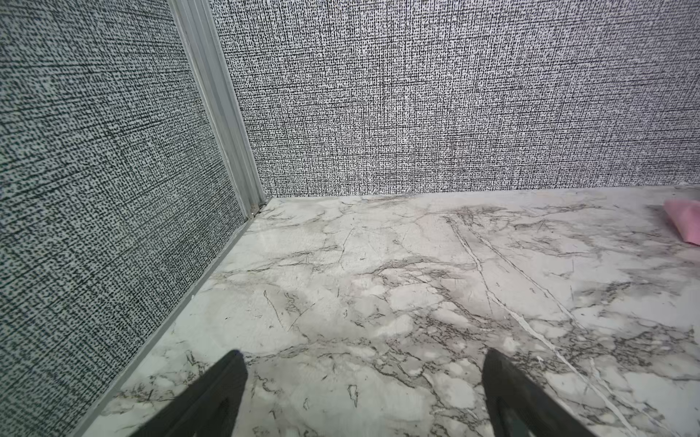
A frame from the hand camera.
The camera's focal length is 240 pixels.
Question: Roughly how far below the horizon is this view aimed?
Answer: 31 degrees

